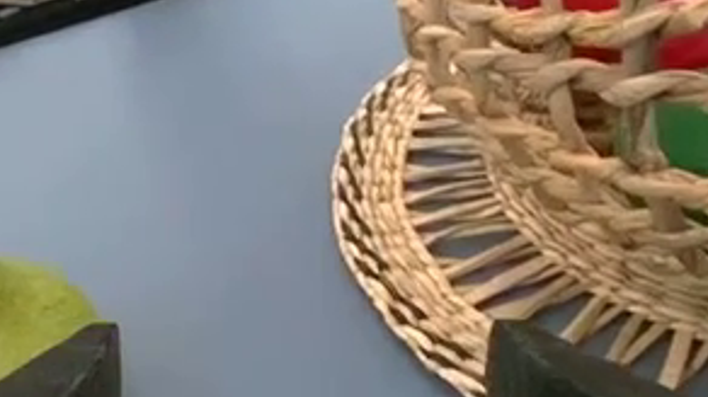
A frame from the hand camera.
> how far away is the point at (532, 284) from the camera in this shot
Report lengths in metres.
0.281 metres
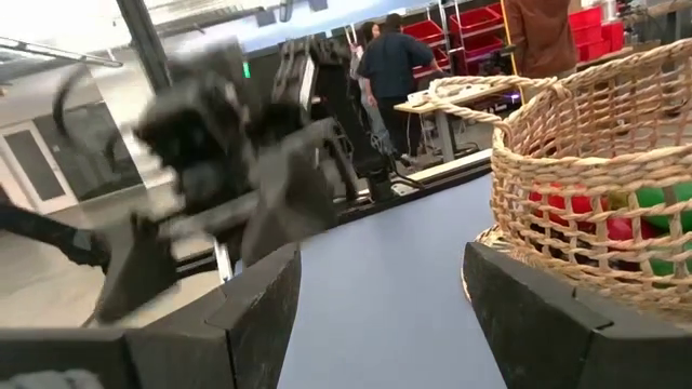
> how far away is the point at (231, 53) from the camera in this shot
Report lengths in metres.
0.275 metres
